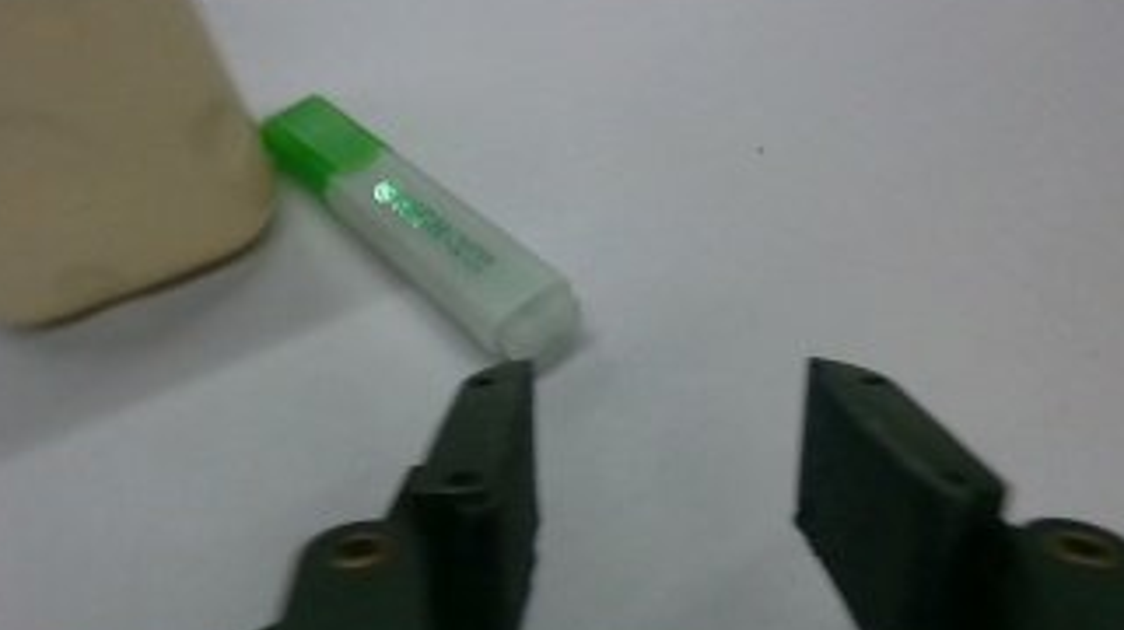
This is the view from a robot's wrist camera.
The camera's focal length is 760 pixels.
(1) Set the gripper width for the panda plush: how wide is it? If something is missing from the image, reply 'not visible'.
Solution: not visible
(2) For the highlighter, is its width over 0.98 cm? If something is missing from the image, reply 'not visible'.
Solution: yes
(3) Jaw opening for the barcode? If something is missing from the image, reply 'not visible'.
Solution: not visible
